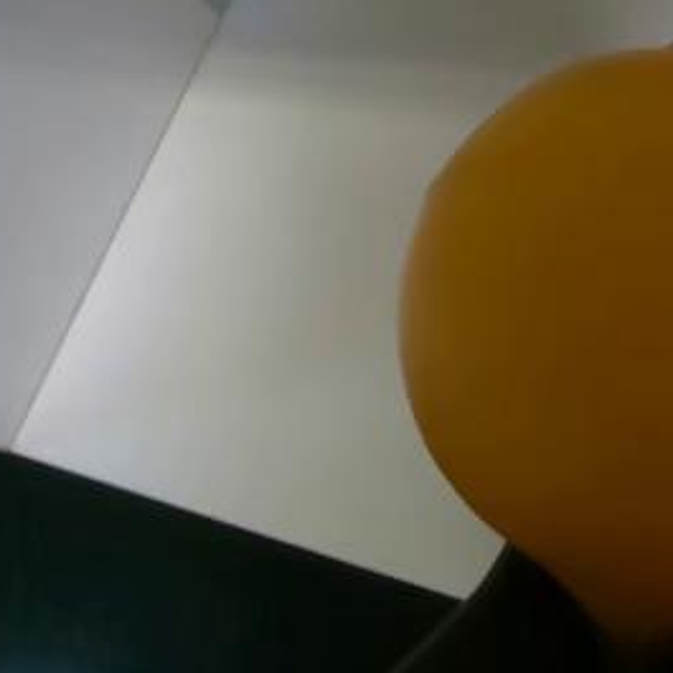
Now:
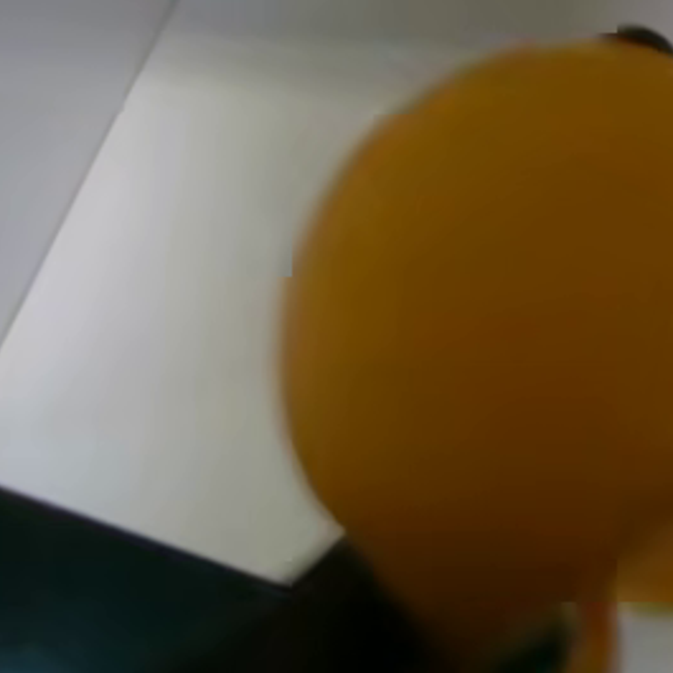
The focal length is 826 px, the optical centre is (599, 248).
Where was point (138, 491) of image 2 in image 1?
[200, 481]
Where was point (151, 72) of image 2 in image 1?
[202, 92]
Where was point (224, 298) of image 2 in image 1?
[278, 301]
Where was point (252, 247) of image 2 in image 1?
[303, 254]
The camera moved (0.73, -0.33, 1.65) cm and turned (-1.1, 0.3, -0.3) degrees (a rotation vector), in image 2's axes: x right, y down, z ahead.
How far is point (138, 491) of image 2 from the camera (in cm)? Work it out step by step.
In image 1: (200, 481)
Lens distortion: small
With the camera's turn undone = (200, 481) rotated by (1.1, -0.3, 0.3) degrees = (196, 462)
Shift in x = 196 - 138 = 58 px
Pixels from centre = 196 - 599 = -403 px
Depth = (focal length * move right - pixels from centre * move ahead) / shift = (826 * 0.73 - (-403) * 1.65) / 58 = (602.98 - (-664.95)) / 58 = 1267.93 / 58 = 21.9 cm
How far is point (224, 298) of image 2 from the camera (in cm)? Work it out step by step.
In image 1: (278, 301)
Lens distortion: small
With the camera's turn undone = (278, 301) rotated by (1.1, -0.3, 0.3) degrees = (273, 283)
Shift in x = 273 - 224 = 49 px
Pixels from centre = 273 - 599 = -326 px
Depth = (focal length * move right - pixels from centre * move ahead) / shift = (826 * 0.73 - (-326) * 1.65) / 49 = (602.98 - (-537.9)) / 49 = 1140.88 / 49 = 23.3 cm
